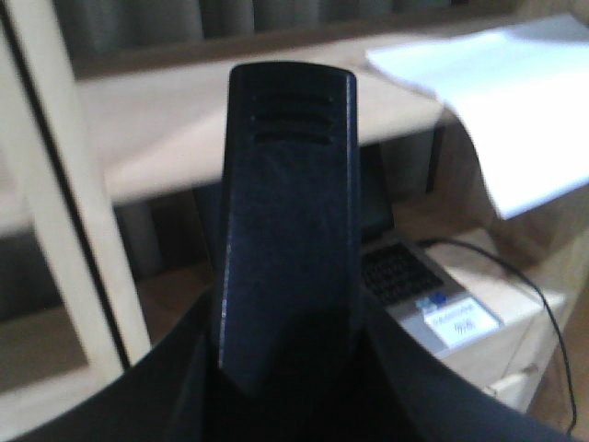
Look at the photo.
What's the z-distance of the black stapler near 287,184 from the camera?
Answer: Approx. 9.6 centimetres
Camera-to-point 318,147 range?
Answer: Approx. 9.8 centimetres
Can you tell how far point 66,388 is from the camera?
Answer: Approx. 53.1 centimetres
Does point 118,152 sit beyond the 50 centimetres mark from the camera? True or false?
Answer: False
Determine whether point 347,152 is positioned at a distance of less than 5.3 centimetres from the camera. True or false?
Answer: False
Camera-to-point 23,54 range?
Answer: Approx. 22.8 centimetres
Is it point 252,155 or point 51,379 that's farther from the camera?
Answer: Point 51,379
